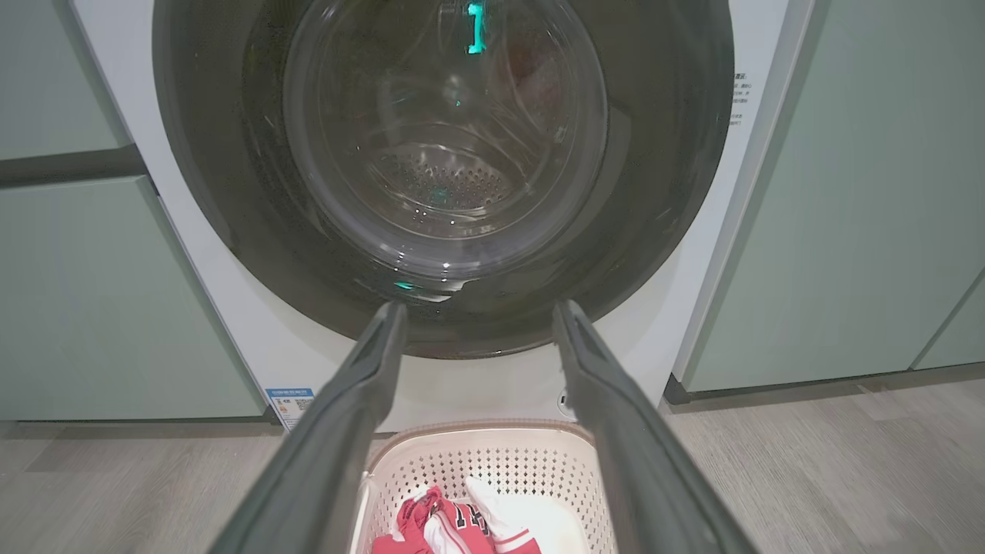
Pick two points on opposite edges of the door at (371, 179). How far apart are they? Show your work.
True size: about 48.0 cm
Edge pixels: (185, 179), (712, 179)
Apparent size = 712 - 185 = 527 px
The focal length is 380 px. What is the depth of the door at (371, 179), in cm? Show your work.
Distance from the camera = focal length * true size / apparent size = 380 * 48.0 / 527 = 34.6 cm
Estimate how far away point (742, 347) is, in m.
0.545
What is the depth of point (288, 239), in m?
0.389
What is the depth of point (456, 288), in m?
0.432
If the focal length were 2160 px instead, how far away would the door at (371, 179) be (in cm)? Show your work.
Distance from the camera = focal length * true size / apparent size = 2160 * 48.0 / 527 = 196.7 cm
